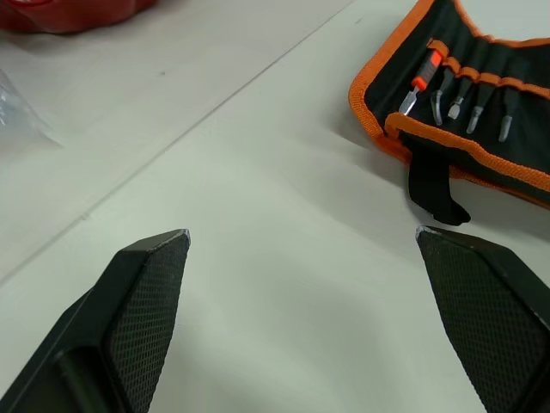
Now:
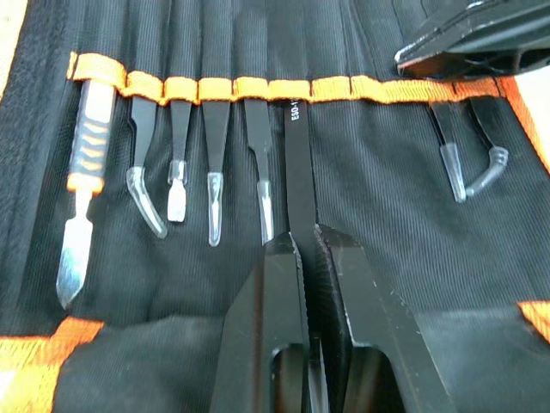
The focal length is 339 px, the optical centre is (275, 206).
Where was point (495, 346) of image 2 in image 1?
out of view
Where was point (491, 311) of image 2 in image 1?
out of view
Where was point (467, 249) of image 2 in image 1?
out of view
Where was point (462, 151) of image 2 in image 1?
out of view
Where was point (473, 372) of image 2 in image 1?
out of view
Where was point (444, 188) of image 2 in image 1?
out of view
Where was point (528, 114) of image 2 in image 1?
out of view
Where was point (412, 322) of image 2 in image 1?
on the gripper
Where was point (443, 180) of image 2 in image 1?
out of view
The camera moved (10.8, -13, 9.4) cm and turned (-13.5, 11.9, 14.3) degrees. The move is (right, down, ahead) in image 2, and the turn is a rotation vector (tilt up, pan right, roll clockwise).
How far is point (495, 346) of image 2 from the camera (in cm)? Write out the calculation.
Same point in image 1: out of view, so can't triangulate
Depth by eye ≈ 10.6 cm
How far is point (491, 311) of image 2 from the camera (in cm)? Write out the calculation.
Same point in image 1: out of view, so can't triangulate
Depth by eye ≈ 11.0 cm
